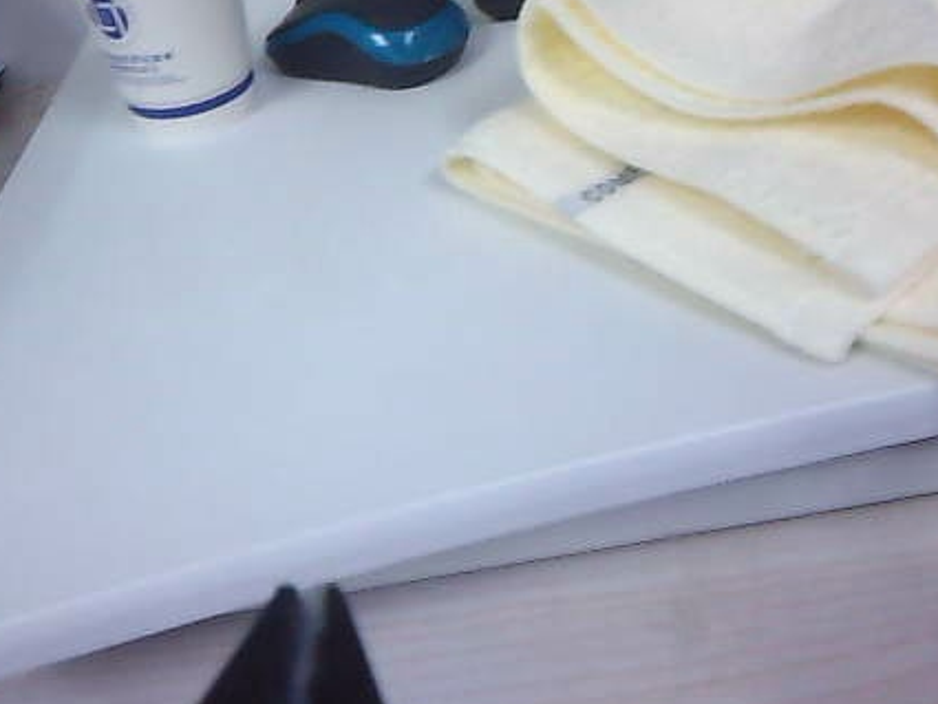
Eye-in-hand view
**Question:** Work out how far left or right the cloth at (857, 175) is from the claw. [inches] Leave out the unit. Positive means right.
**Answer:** 5.0

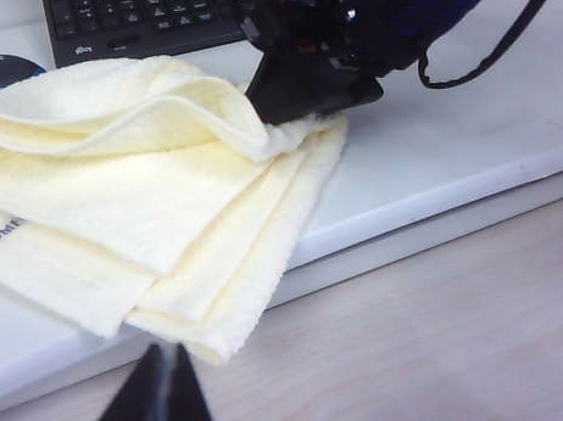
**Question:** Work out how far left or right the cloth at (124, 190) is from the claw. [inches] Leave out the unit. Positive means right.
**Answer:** -1.8

